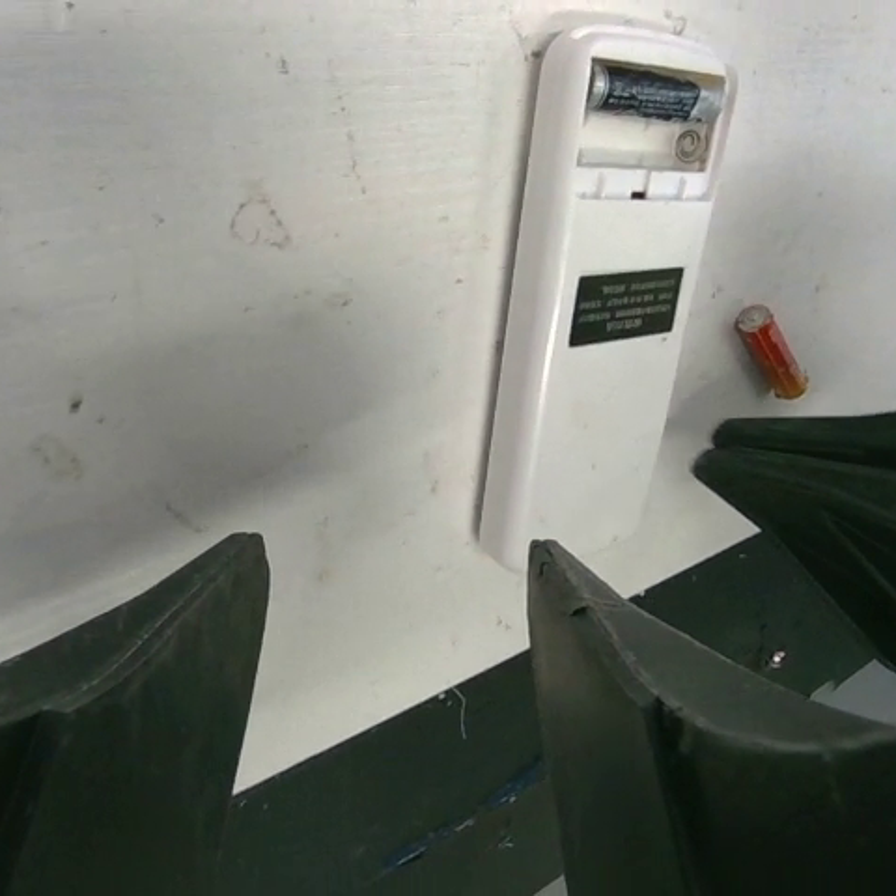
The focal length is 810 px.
**Question:** Are both of these false from the camera's view: 'the dark battery @ 628,92 is left of the gripper' and 'the gripper is right of the dark battery @ 628,92'?
1) yes
2) no
**Answer:** 1

**Question:** Which side of the dark battery @ 628,92 would you tap to send it toward the middle of the picture, left or right?
1) left
2) right
**Answer:** 2

**Question:** If y increases upward from the bottom of the image, is the y of the dark battery @ 628,92 minus the y of the red battery @ 755,322 positive or negative?
1) negative
2) positive
**Answer:** 2

**Question:** Cropping slivers off the image's lower edge, which object is lost sooner, the red battery @ 755,322 or the dark battery @ 628,92?
1) the red battery
2) the dark battery
**Answer:** 1

